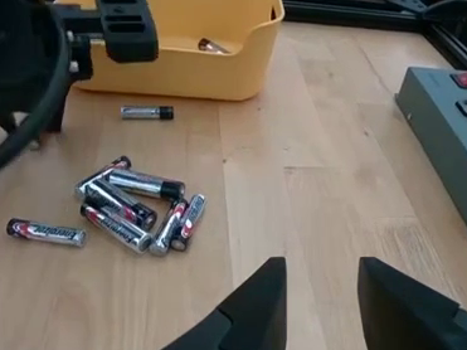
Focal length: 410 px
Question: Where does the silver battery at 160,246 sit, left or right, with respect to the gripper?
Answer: Left, no doubt.

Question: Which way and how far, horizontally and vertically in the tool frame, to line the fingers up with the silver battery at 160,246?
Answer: Move the gripper 8.4 centimetres left and 5.1 centimetres down.

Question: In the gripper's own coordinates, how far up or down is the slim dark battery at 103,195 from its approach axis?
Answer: Move the gripper 3.0 centimetres down.

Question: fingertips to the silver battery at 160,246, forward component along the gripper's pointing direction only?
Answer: 11.9 centimetres or so.

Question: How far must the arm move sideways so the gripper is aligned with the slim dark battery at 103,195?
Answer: Approximately 12.6 centimetres left.

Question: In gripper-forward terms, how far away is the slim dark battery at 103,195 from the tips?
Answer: The slim dark battery at 103,195 is 14.8 centimetres ahead.

